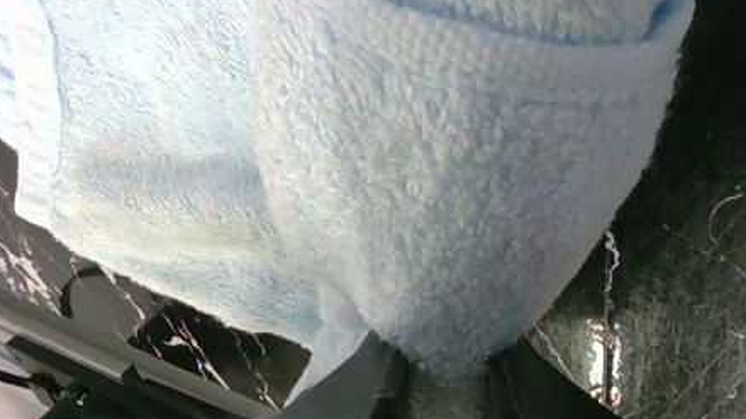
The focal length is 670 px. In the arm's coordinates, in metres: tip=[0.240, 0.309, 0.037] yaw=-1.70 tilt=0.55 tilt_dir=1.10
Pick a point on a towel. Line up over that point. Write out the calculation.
Towel: at (331, 75)
Going straight down, the gripper lands at: (506, 243)
Offset right in the picture ≈ -0.007 m
Offset up in the picture ≈ 0.067 m
Picture right, in the arm's axes = (cos(yaw), sin(yaw)) = (cos(-1.70), sin(-1.70)) = (-0.129, -0.992)
Picture up, in the arm's axes = (-sin(yaw), cos(yaw)) = (0.992, -0.129)
Move = offset right · picture right + offset up · picture up = -0.007 · (-0.129, -0.992) + 0.067 · (0.992, -0.129) = (0.067, -0.002) m
Target = tip + move = (0.240, 0.309) + (0.067, -0.002) = (0.307, 0.307) m
Length of the move = √(0.067² + (-0.002)²) = 0.067 m
Lined up before moving (within 0.02 m)? 0.067 ≥ 0.02, so no
